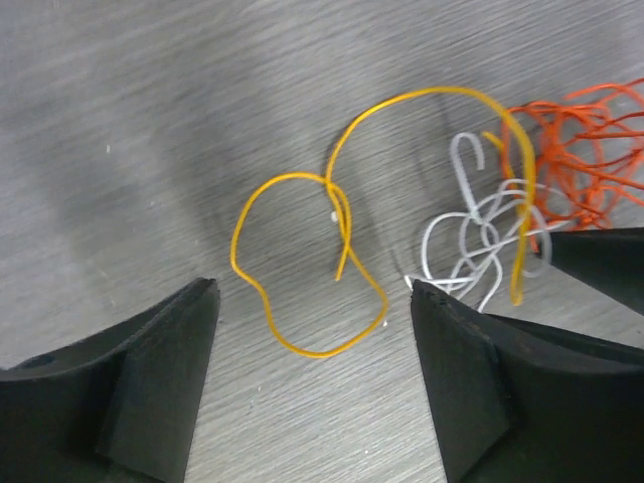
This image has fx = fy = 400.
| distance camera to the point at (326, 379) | 19.9 centimetres |
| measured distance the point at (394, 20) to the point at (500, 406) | 15.2 centimetres |
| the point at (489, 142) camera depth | 18.7 centimetres |
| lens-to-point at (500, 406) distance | 7.8 centimetres |
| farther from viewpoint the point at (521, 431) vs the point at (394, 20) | the point at (394, 20) |
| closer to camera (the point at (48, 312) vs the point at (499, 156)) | the point at (48, 312) |
